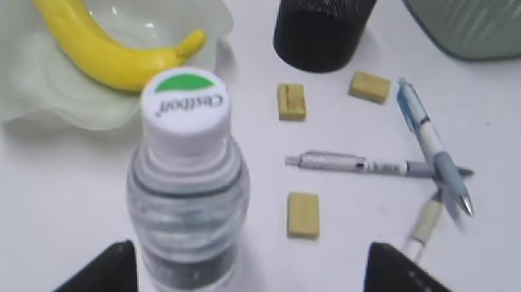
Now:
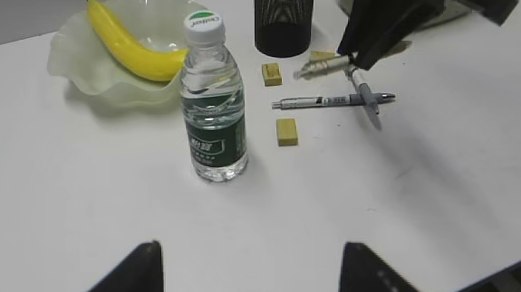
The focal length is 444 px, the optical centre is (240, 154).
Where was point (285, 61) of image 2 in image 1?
[315, 79]
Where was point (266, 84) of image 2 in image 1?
[282, 117]
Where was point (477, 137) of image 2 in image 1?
out of view
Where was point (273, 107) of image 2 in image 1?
[287, 162]
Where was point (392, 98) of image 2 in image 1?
[468, 175]
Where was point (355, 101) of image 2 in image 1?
[415, 173]
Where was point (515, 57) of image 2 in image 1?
out of view
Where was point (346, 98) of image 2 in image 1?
[402, 167]
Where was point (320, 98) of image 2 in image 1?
[362, 162]
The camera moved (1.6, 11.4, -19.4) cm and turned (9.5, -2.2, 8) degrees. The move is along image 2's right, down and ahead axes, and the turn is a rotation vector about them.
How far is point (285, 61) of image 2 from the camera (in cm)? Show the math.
Match in image 1: (315, 79)
Lens distortion: small
Corrected for the turn = (315, 79) rotated by (-9.5, 2.2, -8) degrees = (325, 142)
Disparity in y = 142 - 61 = 81 px
Pixels from centre = 142 - 154 = -12 px
Depth = (focal length * move down - pixels from centre * move ahead) / disparity = (444 * 11.4 - (-12) * (-19.4)) / 81 = (5061.6 - 232.8) / 81 = 4828.8 / 81 = 59.6 cm
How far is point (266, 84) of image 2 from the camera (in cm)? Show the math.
Match in image 1: (282, 117)
Lens distortion: small
Corrected for the turn = (282, 117) rotated by (-9.5, 2.2, -8) degrees = (299, 184)
Disparity in y = 184 - 84 = 100 px
Pixels from centre = 184 - 154 = 30 px
Depth = (focal length * move down - pixels from centre * move ahead) / disparity = (444 * 11.4 - 30 * (-19.4)) / 100 = (5061.6 - (-582)) / 100 = 5643.6 / 100 = 56.4 cm
